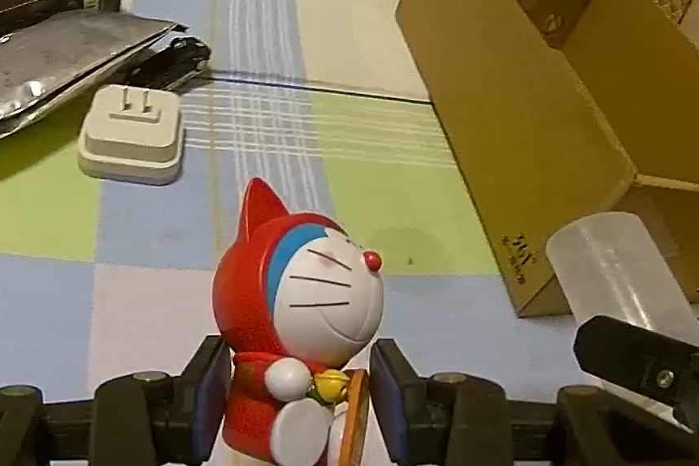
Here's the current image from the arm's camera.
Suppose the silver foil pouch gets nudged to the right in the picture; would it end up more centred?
yes
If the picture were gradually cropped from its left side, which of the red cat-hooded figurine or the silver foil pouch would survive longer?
the red cat-hooded figurine
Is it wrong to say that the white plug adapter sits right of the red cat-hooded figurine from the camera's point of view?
yes
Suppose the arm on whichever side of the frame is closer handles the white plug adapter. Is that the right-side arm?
no
